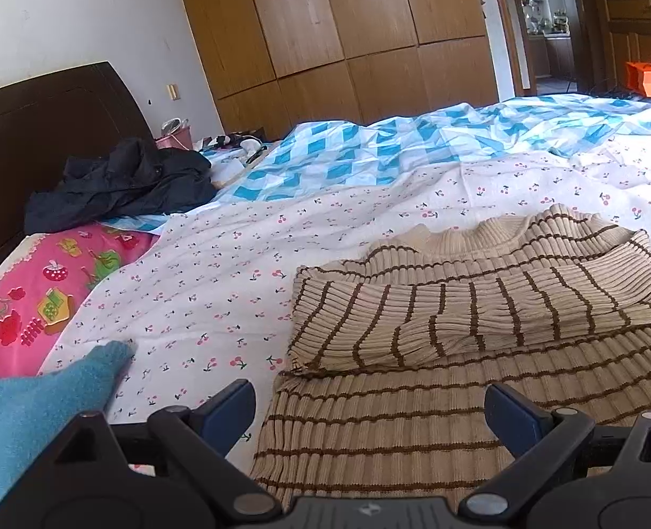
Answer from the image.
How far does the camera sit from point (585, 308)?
About 9.7 in from the camera.
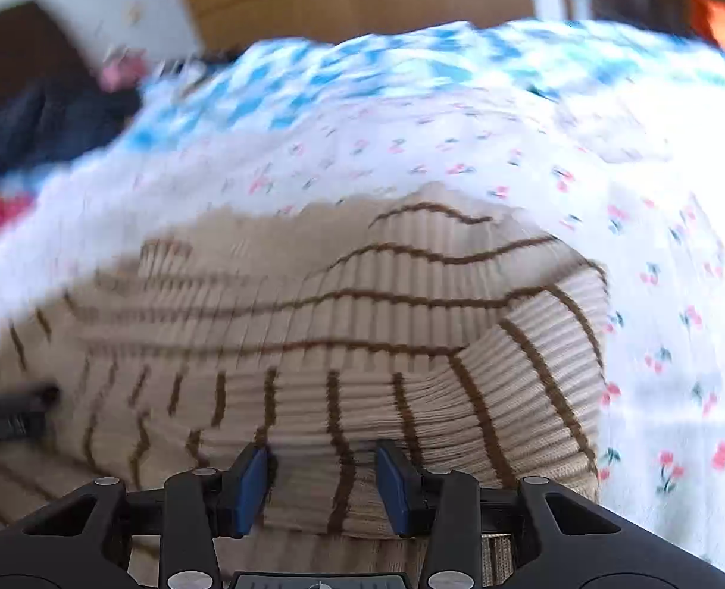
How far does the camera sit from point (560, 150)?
About 10.8 in from the camera.
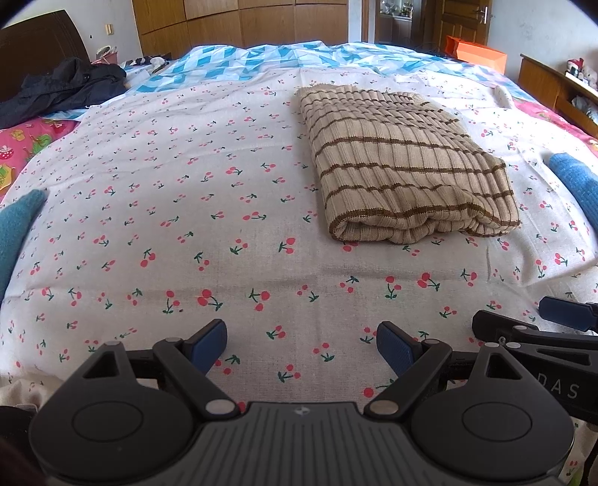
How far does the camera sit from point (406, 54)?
About 32.8 in from the camera.
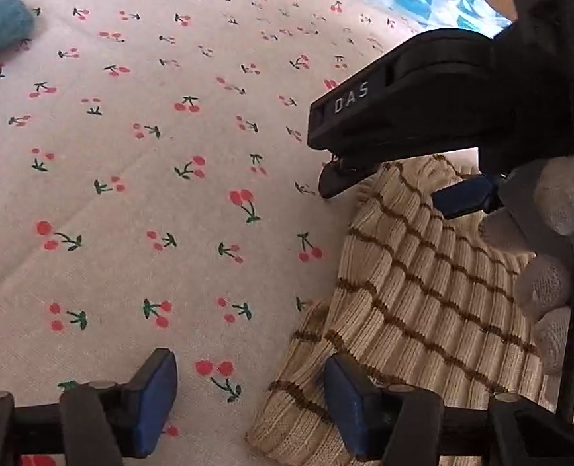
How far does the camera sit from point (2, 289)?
About 5.6 in from the camera.
